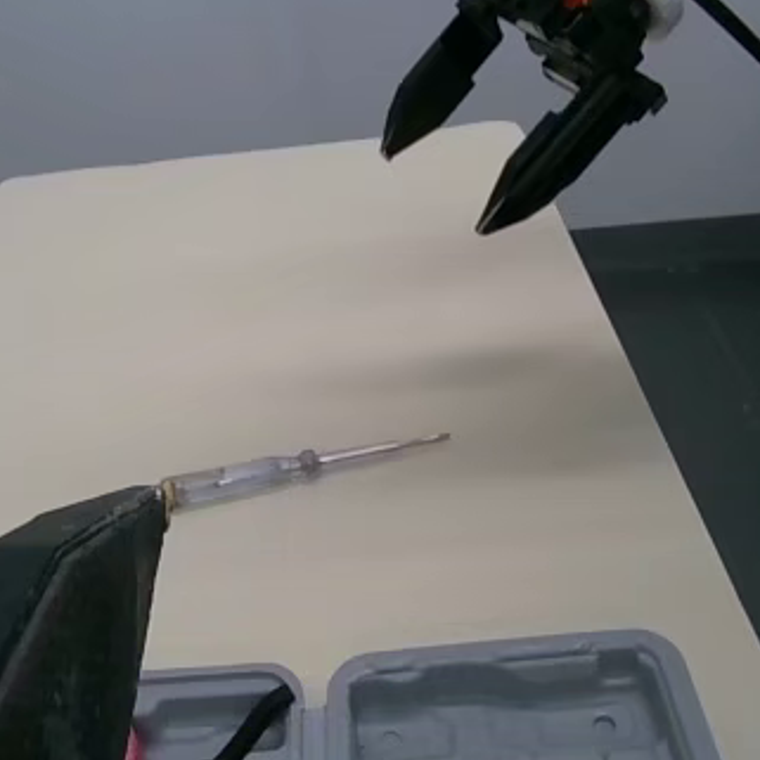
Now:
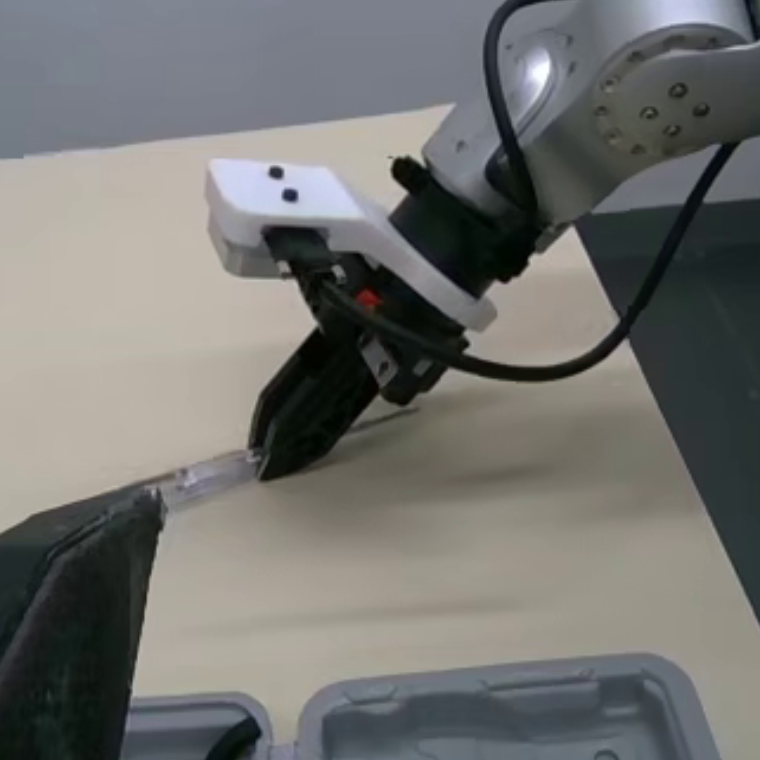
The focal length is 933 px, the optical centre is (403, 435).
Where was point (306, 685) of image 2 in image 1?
[334, 657]
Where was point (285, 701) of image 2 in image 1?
[315, 671]
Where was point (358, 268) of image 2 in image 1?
moved
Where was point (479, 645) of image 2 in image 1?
[488, 624]
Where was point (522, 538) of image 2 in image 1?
[526, 530]
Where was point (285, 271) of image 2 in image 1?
moved
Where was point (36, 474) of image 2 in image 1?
[75, 471]
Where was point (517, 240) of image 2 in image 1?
moved
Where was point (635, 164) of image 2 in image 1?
moved
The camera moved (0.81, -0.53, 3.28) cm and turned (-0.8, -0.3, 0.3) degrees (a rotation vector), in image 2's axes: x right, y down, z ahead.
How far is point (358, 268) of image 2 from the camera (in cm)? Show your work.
In image 1: it moved, so can't triangulate
Depth by eye ≈ 33.3 cm
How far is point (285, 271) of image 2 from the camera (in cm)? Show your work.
In image 1: it moved, so can't triangulate
Depth by eye ≈ 32.3 cm
